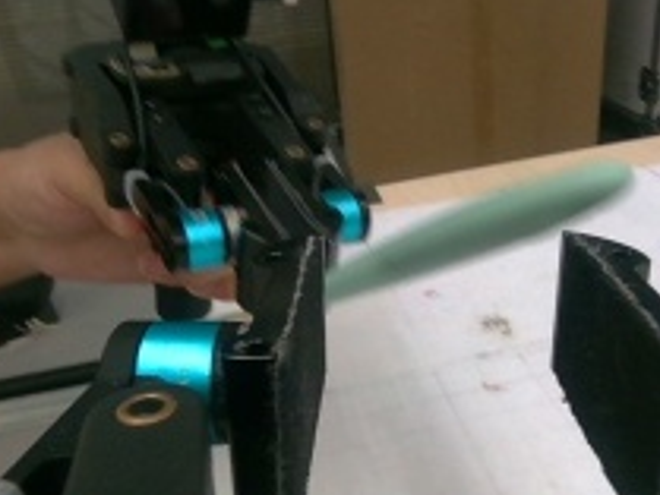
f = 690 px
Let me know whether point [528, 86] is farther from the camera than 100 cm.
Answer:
Yes.
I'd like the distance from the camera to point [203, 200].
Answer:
19 cm.
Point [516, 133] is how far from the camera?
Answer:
199 cm.
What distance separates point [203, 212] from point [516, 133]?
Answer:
193 cm.
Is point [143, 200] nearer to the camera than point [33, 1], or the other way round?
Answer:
Point [143, 200].
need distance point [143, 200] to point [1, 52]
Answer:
246 cm.
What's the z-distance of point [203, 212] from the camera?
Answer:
18 cm.
